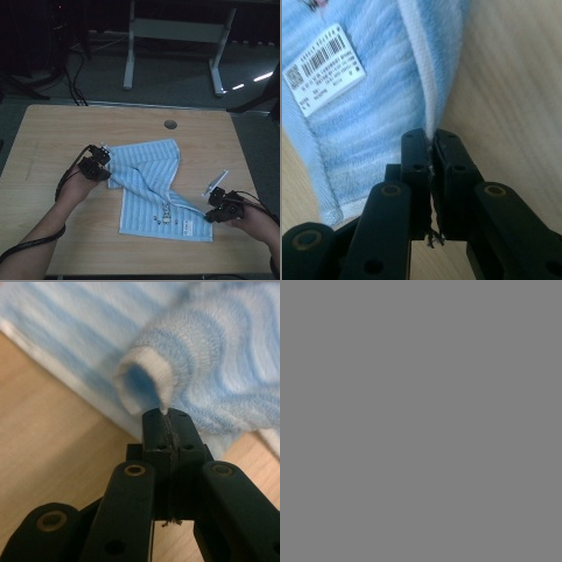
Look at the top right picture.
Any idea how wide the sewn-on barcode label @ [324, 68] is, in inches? 1.2 inches.
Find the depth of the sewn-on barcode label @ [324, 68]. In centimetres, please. 13.0 centimetres.
